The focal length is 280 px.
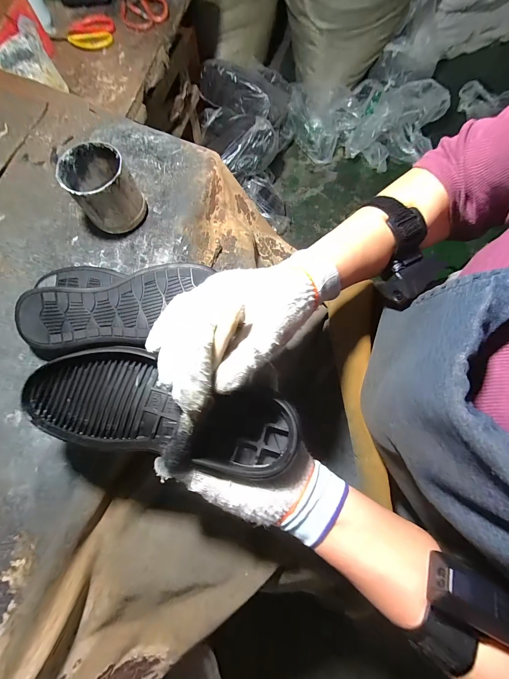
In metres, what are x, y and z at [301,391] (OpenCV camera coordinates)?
(0.063, 0.071, 0.371)

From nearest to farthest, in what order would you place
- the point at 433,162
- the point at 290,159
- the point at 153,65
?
the point at 433,162 < the point at 153,65 < the point at 290,159

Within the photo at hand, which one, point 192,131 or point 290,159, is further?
point 290,159

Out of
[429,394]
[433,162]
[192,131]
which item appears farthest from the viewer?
[192,131]

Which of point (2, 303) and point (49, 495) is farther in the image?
point (2, 303)

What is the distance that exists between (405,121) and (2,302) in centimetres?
141.3

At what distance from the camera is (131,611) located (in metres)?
0.341

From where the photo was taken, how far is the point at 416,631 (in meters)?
0.209

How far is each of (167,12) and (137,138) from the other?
452 mm

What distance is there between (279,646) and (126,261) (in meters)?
1.086

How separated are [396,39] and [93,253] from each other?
142.6 cm

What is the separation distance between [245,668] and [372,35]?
2075 millimetres

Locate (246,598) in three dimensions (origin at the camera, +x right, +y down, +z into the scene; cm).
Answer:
(-0.9, 29.5, 31.4)

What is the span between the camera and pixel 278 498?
0.796 ft

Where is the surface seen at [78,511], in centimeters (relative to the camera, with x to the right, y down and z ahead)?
(-21.8, 21.3, 34.1)

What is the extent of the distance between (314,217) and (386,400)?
0.963 meters

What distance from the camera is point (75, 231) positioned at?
0.450 m

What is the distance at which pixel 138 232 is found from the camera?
44.3cm

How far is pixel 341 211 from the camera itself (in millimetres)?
1020

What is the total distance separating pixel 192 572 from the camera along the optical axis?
325 mm

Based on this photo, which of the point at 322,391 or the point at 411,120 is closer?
the point at 322,391

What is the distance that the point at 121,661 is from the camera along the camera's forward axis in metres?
0.356

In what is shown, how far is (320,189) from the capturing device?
1.108m
